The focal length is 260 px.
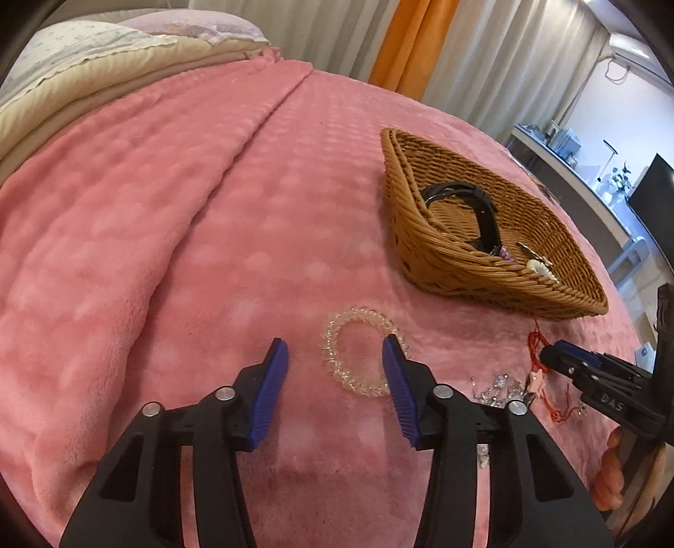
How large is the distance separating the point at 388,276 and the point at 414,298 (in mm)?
23

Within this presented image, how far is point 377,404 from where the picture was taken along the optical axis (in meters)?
0.12

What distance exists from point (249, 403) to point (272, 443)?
0.03 meters

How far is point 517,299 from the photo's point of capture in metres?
0.17

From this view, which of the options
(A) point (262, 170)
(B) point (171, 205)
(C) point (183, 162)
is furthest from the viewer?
(A) point (262, 170)

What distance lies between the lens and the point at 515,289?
0.14m

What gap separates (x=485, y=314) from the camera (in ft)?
0.60

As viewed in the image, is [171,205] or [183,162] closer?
[171,205]

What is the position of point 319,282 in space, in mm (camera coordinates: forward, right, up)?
(155, -10, -2)

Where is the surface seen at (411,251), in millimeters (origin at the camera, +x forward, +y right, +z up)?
(160, 48, 18)

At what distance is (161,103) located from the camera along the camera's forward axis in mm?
243

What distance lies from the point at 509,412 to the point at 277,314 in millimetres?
114

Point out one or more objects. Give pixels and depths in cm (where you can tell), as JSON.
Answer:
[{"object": "clear bead bracelet", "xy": [358, 354]}, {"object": "wicker basket", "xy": [446, 261], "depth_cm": 12.8}]

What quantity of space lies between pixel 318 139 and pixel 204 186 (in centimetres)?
18.7

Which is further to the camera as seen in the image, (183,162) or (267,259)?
(183,162)

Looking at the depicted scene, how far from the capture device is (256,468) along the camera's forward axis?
0.08 meters

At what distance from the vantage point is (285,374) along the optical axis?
4.33 inches

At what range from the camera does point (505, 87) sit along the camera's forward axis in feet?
4.15
